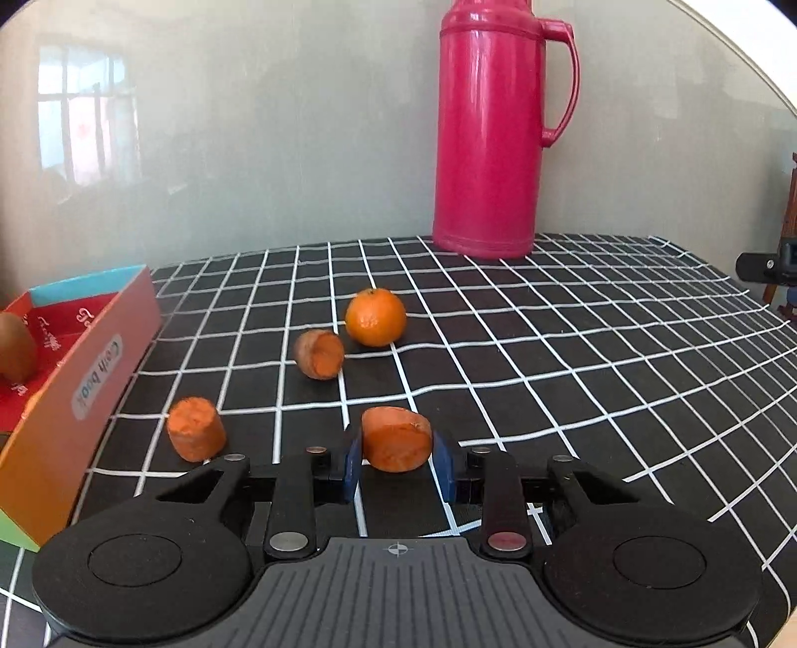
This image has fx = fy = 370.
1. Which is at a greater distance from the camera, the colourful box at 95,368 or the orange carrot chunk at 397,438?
colourful box
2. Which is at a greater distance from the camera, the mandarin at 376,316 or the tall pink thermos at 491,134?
tall pink thermos
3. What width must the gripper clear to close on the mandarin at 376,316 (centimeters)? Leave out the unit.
4.2
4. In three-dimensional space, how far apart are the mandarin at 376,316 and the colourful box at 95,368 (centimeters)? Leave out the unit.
19.0
